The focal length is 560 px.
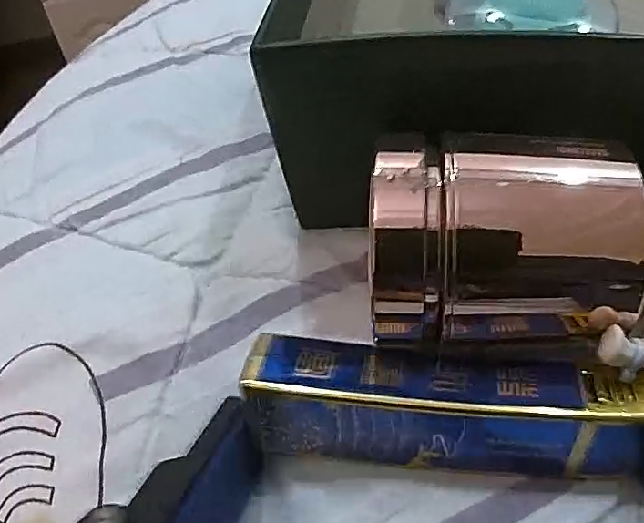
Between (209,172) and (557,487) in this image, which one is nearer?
(557,487)

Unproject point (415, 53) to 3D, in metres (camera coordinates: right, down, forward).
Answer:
(0.017, -0.041, 0.104)

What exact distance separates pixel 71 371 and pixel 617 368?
0.126 m

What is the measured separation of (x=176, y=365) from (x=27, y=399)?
1.73 inches

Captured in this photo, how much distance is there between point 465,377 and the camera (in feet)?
0.324

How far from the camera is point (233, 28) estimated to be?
0.223 meters

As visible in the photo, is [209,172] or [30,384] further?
[209,172]

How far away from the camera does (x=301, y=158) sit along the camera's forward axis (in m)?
0.131

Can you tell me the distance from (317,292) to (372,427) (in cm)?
4.2

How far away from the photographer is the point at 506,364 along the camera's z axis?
0.331 ft

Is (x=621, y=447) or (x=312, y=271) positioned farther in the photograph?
(x=312, y=271)

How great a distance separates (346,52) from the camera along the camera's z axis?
0.348 ft

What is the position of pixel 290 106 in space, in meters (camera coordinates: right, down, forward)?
(-0.008, -0.033, 0.118)

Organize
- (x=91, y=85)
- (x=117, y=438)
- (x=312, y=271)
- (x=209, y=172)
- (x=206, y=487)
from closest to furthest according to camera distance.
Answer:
1. (x=206, y=487)
2. (x=117, y=438)
3. (x=312, y=271)
4. (x=209, y=172)
5. (x=91, y=85)

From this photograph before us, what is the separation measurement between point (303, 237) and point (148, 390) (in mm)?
55

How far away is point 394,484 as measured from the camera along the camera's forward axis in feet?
0.336

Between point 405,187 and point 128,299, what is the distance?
0.083 meters

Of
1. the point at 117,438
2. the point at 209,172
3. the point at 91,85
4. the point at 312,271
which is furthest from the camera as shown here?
the point at 91,85

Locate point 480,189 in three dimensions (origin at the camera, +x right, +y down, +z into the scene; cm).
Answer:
(2.7, -1.3, 9.3)

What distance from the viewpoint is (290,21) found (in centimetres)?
13.3

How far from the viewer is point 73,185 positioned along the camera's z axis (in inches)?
6.88

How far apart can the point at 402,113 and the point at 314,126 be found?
0.020 meters

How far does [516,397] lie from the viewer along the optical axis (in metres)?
0.094
